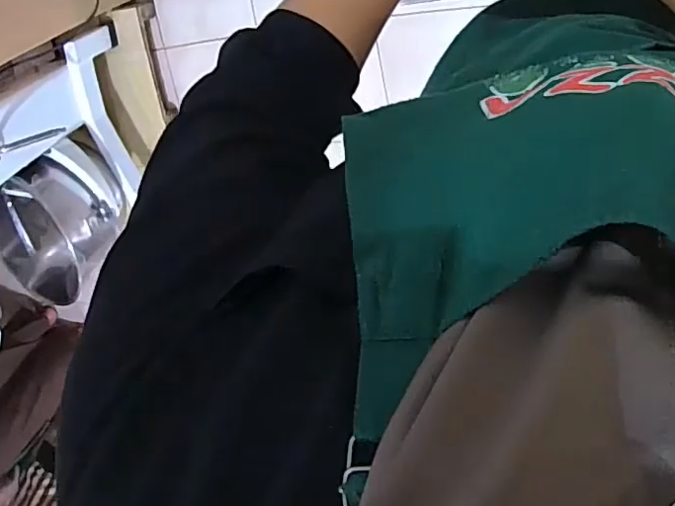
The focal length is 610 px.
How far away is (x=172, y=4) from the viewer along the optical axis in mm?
1435

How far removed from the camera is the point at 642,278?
0.557 feet

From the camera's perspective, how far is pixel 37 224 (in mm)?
1663

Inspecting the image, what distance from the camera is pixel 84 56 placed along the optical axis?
139.0cm
